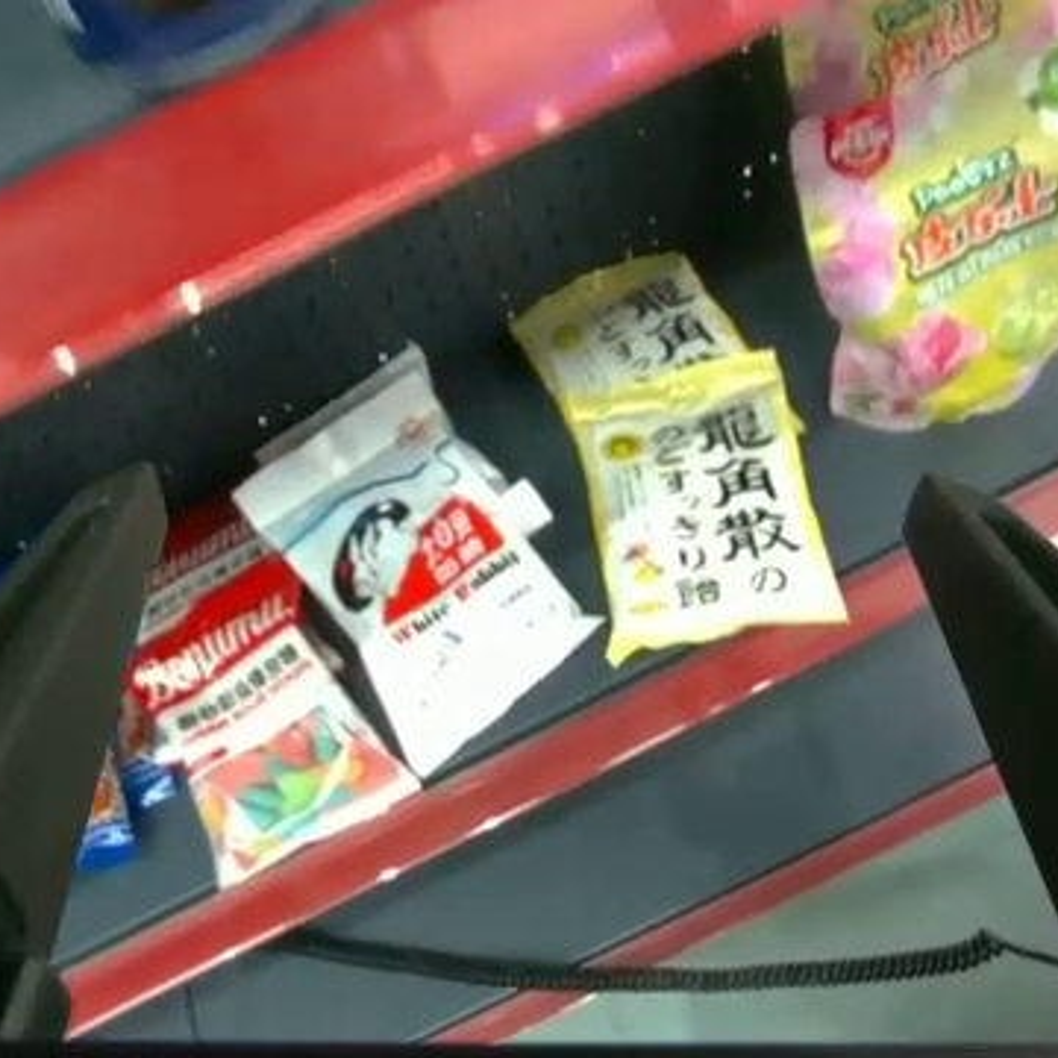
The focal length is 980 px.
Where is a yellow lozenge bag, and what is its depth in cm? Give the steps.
Position in the image: (709, 515)
Endpoints: (594, 524), (803, 485)
Apparent size = √((803 − 594)² + (524 − 485)²) = 213 px
Real size ≈ 12.2 cm
Depth = focal length × real size / apparent size = 980 × 12.2 / 213 = 56.1 cm
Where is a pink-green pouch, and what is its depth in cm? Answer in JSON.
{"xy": [956, 192], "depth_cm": 48.5}
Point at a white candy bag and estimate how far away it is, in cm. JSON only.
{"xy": [412, 574], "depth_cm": 58.0}
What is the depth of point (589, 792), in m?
0.933
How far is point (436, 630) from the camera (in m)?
0.568
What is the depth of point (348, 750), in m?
0.564
